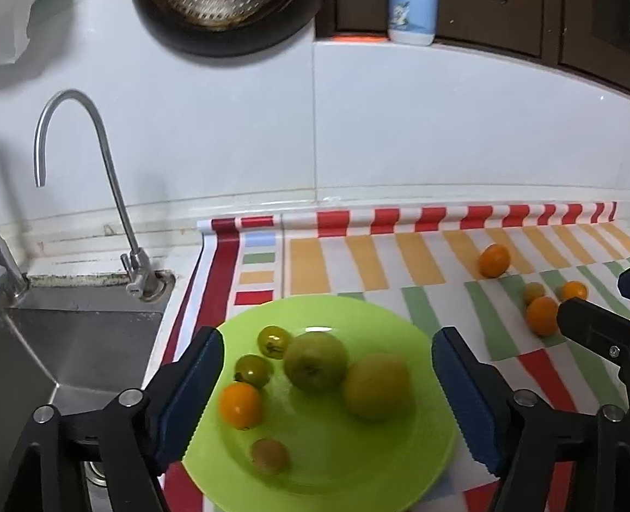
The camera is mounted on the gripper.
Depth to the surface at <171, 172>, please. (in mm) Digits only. 398
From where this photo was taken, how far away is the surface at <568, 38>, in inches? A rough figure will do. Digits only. 14
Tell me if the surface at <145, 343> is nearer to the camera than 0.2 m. No.
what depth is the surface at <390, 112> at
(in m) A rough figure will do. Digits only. 0.37
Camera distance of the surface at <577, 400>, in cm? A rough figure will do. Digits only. 22
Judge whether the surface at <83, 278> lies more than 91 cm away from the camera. No.
